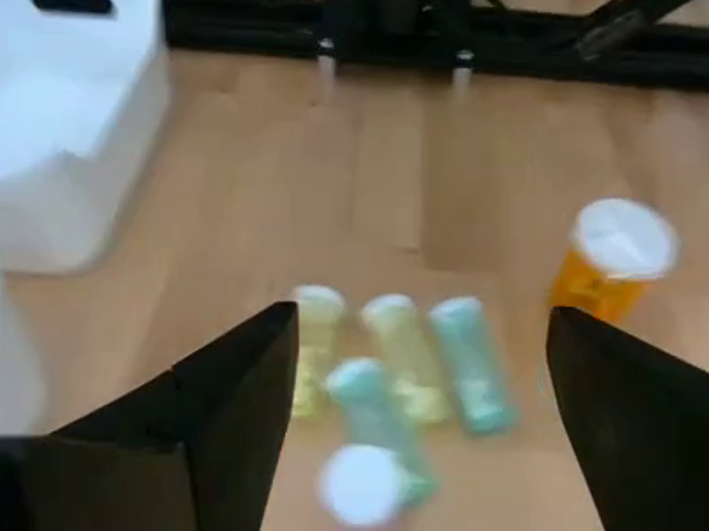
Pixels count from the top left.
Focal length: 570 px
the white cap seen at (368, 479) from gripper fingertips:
0.10 metres
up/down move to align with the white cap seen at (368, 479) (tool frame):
0.09 metres down
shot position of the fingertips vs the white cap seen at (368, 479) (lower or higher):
higher
